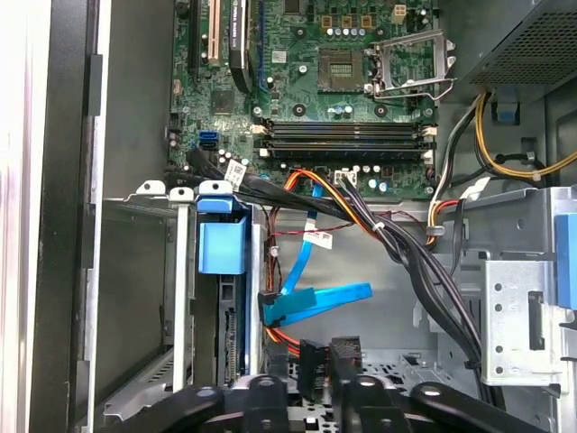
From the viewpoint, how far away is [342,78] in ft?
1.08

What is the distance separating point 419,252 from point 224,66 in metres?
0.24

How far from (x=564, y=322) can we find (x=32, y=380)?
10.15 inches

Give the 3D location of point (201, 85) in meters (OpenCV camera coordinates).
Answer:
(-0.079, -0.127, 0.333)

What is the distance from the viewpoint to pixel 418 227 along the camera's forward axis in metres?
0.33

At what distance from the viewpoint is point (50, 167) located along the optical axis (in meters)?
0.17

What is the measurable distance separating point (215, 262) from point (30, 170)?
0.29 metres

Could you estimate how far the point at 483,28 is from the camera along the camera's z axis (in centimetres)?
25.7

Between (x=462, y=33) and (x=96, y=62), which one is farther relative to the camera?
(x=462, y=33)

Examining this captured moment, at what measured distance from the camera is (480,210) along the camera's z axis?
0.790ft

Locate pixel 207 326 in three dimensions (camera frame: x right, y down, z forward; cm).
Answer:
(-4.1, 5.5, 18.7)

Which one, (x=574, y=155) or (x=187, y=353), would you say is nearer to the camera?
(x=187, y=353)

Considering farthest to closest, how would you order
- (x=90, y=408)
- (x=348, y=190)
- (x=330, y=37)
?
(x=330, y=37) > (x=348, y=190) > (x=90, y=408)

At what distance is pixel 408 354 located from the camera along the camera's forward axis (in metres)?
0.33

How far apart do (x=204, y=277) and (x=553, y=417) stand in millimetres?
189

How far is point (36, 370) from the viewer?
0.545ft

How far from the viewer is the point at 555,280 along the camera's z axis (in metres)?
0.17

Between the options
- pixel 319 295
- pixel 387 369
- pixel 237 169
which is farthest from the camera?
pixel 387 369

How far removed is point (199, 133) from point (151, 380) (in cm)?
20.5

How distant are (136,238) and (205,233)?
11.5 centimetres

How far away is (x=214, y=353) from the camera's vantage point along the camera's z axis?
0.19m

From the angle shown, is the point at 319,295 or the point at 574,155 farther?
the point at 574,155

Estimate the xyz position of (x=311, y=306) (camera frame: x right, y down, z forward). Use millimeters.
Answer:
(15, 52, 218)
